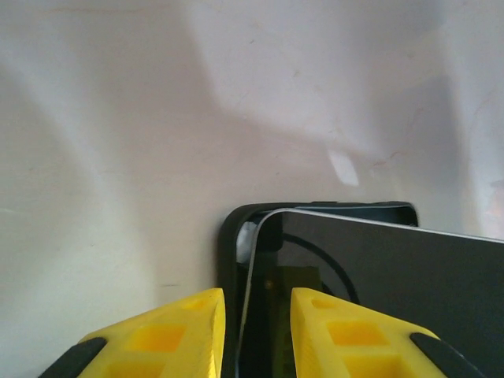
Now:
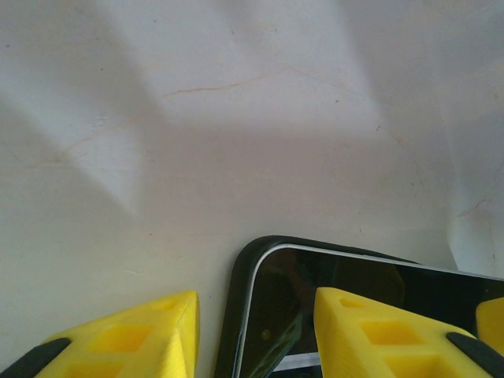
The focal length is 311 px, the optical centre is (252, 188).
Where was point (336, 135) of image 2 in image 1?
[251, 77]
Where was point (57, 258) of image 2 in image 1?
out of view
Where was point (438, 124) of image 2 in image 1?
[356, 76]
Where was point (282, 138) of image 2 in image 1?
[190, 75]
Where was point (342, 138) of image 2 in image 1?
[258, 80]
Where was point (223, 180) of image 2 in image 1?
[121, 114]
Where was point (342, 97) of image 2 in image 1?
[257, 38]
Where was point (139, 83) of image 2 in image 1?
out of view
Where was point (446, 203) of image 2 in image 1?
[363, 152]
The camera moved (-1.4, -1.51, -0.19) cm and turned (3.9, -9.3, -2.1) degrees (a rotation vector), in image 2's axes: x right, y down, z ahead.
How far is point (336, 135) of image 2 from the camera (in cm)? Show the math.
In image 1: (251, 77)
Lens distortion: small
Corrected for the turn = (251, 77) rotated by (-3.9, 9.3, 2.1) degrees = (305, 100)
Shift in y = 100 - 135 = -35 px
Pixels from centre = 100 - 188 = -88 px
Depth = (focal length · move down - pixels from centre · move ahead) / shift = (311 · (-1.51) - (-88) · (-0.19)) / (-35) = (-469.61 - 16.72) / (-35) = -486.33 / (-35) = 13.9 cm
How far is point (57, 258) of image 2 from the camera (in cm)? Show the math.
In image 1: out of view, so can't triangulate
Depth ≈ 7.9 cm
